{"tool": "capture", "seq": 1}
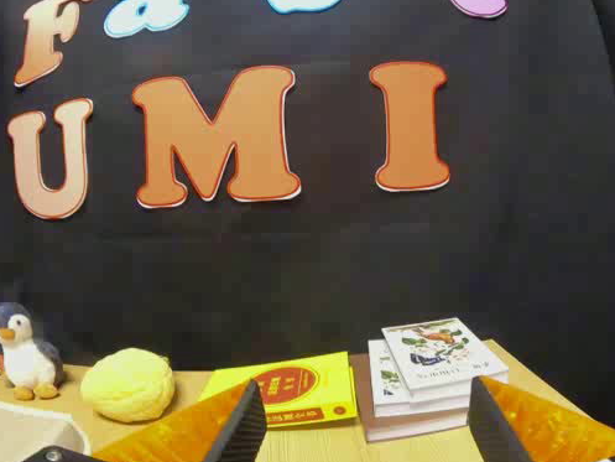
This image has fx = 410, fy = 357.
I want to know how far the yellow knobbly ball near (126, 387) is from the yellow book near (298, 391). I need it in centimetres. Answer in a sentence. As the crow flies, the yellow knobbly ball near (126, 387) to the yellow book near (298, 391) is 28.3 cm.
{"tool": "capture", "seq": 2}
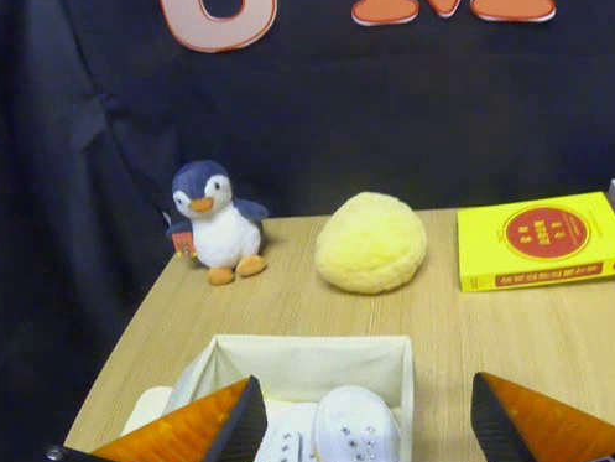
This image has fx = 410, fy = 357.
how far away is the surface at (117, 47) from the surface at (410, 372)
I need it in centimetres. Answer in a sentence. The distance of the surface at (410, 372) from the surface at (117, 47) is about 103.4 cm.
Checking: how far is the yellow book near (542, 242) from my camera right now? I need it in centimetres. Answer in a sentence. The yellow book near (542, 242) has a depth from the camera of 54.0 cm.
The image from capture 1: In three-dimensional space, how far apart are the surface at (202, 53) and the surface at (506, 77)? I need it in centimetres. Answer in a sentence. The distance from the surface at (202, 53) to the surface at (506, 77) is 72.1 cm.
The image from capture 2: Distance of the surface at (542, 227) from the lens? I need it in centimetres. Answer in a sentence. The distance from the camera to the surface at (542, 227) is 56.5 cm.
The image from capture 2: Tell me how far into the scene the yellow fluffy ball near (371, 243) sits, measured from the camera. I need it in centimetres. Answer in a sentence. The scene depth at the yellow fluffy ball near (371, 243) is 56.1 cm.
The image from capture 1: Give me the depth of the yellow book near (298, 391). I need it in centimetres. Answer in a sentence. The range from the camera to the yellow book near (298, 391) is 57.7 cm.
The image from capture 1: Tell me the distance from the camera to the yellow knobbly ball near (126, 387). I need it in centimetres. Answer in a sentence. Looking through the camera, the yellow knobbly ball near (126, 387) is about 57.4 cm away.
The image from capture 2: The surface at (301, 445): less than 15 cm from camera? No.
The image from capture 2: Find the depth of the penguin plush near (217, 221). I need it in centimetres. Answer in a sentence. From the lens, the penguin plush near (217, 221) is about 68.2 cm away.
